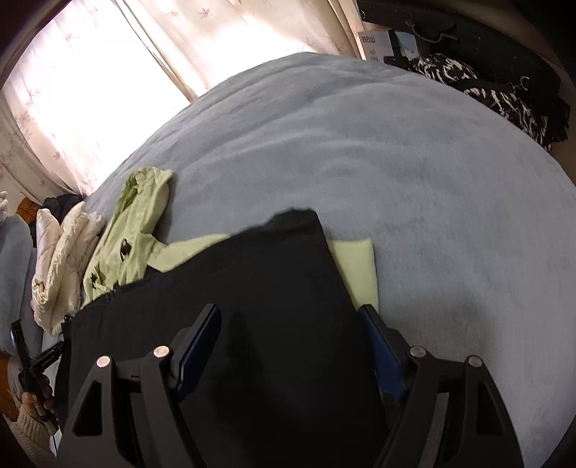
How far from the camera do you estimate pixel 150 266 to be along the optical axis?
219 mm

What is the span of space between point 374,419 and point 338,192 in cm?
15.3

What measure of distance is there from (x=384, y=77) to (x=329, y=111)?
154 mm

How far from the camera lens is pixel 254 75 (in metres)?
0.57

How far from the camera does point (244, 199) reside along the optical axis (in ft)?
0.69

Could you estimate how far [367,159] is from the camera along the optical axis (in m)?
0.17

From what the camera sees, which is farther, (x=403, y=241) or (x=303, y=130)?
(x=303, y=130)

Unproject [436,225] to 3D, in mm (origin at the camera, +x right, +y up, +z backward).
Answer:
(96, 14, -118)

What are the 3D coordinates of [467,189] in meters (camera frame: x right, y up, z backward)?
(0.133, 0.043, -0.118)

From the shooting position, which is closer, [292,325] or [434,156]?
[292,325]

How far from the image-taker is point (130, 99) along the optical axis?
69.2cm

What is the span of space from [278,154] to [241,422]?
9.57 inches

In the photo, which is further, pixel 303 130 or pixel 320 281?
pixel 303 130

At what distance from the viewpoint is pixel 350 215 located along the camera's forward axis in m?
0.15

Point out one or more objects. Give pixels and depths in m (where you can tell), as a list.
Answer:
- blue bedcover [396,162]: 0.158 m
- green garment [122,238]
- black garment [274,274]: 0.132 m

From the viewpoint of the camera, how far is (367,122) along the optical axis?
8.08 inches

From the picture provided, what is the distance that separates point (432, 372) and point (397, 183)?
0.443ft

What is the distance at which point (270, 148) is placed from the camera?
0.25 m
